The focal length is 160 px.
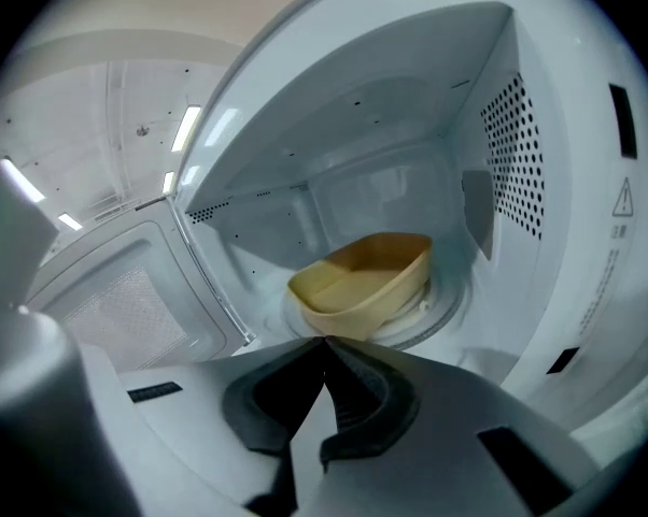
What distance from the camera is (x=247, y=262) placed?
9.70 inches

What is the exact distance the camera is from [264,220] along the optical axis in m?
0.280

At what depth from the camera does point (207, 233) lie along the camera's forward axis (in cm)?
19.3

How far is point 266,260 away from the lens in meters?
0.280

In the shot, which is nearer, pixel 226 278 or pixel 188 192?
pixel 188 192

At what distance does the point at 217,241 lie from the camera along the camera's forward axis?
20.5 centimetres

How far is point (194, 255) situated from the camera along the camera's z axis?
183mm

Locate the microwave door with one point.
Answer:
(104,297)

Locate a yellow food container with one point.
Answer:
(362, 277)

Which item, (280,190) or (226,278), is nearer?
(226,278)

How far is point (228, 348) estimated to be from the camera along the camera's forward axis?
0.219 meters

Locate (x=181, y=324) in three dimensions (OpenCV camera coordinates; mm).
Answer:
(-194, 90, 172)

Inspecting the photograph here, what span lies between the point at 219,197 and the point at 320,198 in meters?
0.270

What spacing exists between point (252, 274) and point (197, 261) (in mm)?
88

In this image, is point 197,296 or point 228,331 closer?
point 197,296

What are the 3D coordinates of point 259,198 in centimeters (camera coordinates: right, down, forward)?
(-11.7, -10.9, 27.5)

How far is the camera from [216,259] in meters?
0.205

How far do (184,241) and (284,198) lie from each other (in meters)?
0.215

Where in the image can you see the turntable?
(442, 307)

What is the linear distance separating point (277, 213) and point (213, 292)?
186 mm
